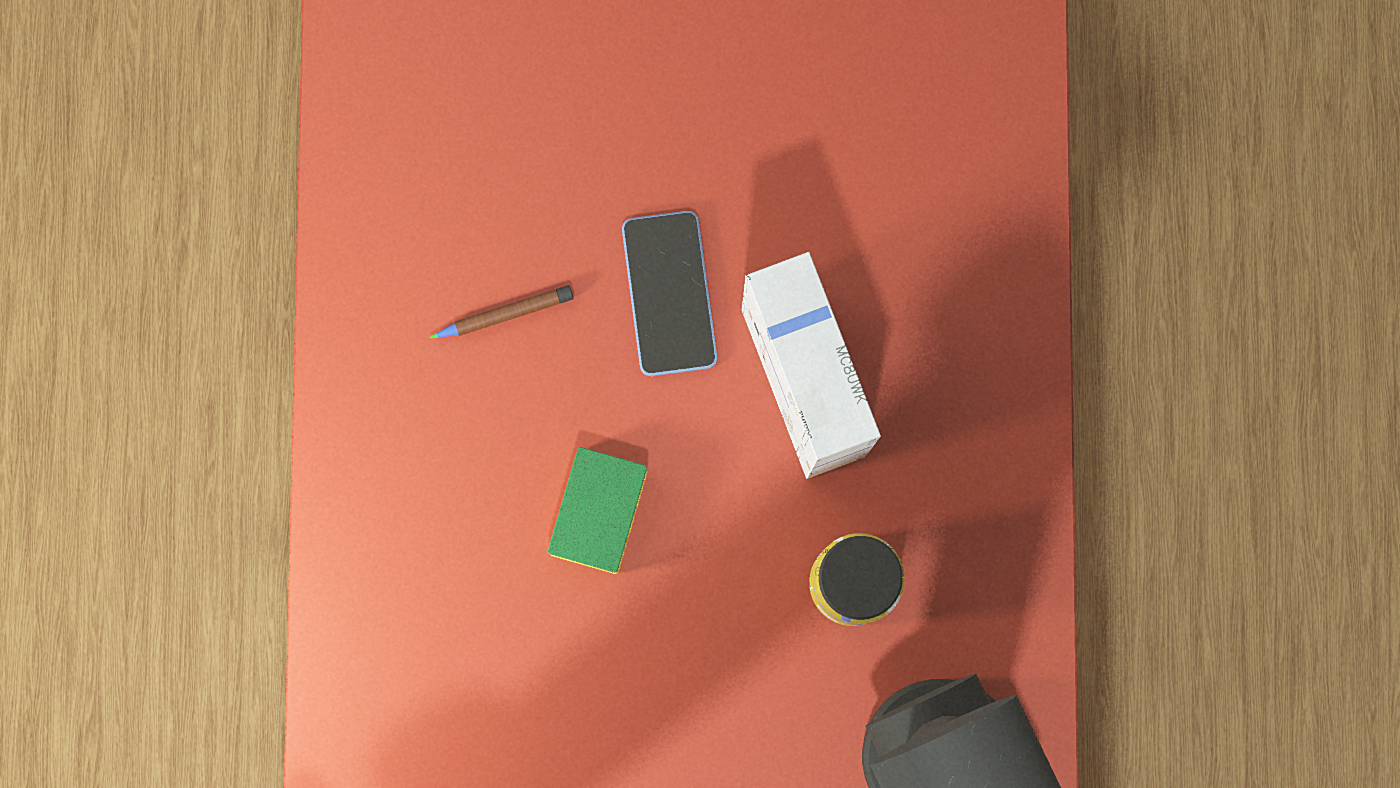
Looking at this photo, what's the depth of pixel (617, 254), in meters? Reply in plain English. That's 2.2 m.
How much distance separates the camera from the box near (808, 365), in meters? Reply in plain English. Looks like 2.0 m.
What's the distance from my viewpoint to the jar near (857, 580), in meters? Reply in plain English. The jar near (857, 580) sits about 2.1 m away.
How far is it from the box near (808, 365) over to pixel (980, 765), in meters? Reply in plain English. Around 0.6 m, point to point.
How far do you reckon the jar near (857, 580) is from the marker near (507, 312), in meters? Reply in plain English. I get 0.4 m.
What is the distance between pixel (811, 109) and pixel (797, 378), measured point to point, in meters? Reply in plain English. That's roughly 0.3 m.
Can you tell how far the sponge near (598, 510) is from the camera, in meters? Reply in plain English. Estimated at 2.2 m.
